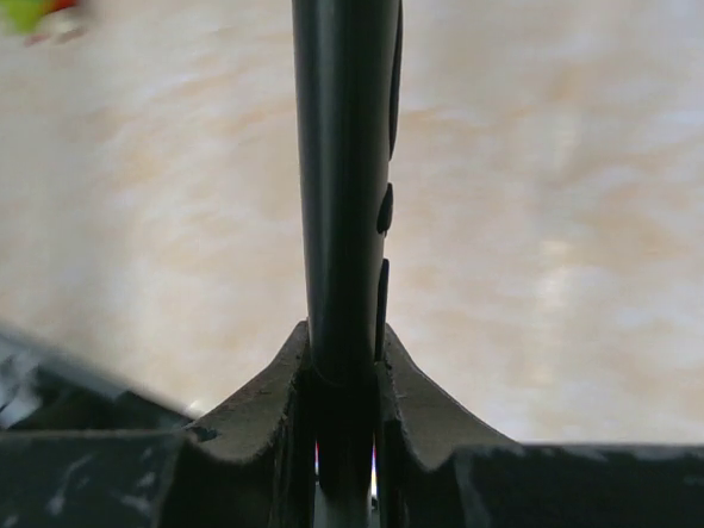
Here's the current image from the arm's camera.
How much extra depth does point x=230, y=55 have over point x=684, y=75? It's 5 inches farther away.
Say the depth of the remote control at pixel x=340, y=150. The depth is 3 inches.
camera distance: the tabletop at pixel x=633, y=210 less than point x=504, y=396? Yep.
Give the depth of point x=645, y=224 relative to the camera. Close to 9 inches.
